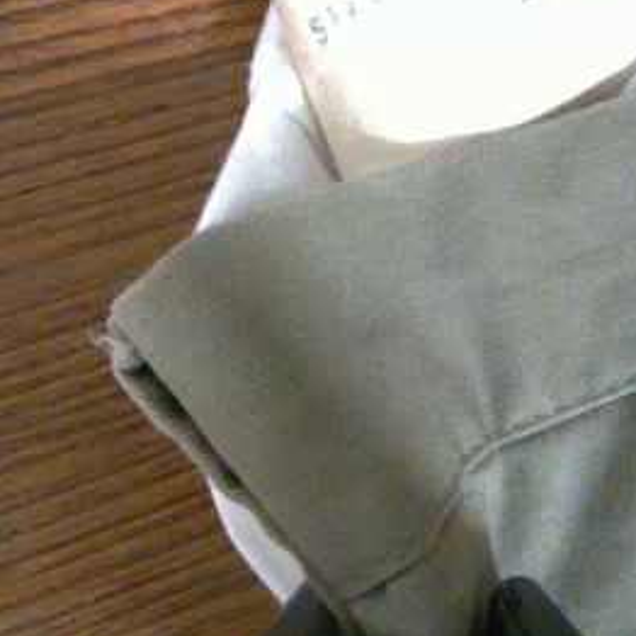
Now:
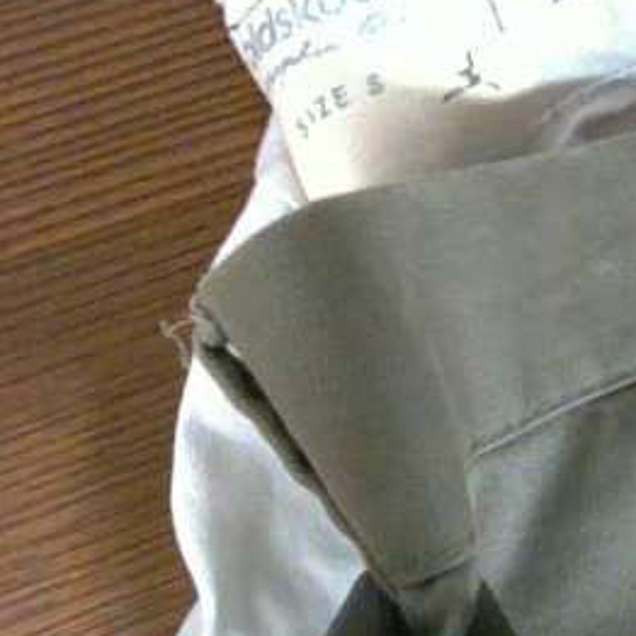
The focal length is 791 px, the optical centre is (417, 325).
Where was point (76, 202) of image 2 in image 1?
out of view
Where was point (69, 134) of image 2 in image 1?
out of view
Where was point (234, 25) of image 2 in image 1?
out of view
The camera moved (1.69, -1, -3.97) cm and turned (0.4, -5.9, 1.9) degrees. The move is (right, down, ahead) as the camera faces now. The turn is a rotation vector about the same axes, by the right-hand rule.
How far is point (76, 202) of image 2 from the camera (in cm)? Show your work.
Match in image 1: out of view, so can't triangulate
Estimated depth ≈ 15.2 cm
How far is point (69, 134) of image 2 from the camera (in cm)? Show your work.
Match in image 1: out of view, so can't triangulate
Estimated depth ≈ 15.2 cm
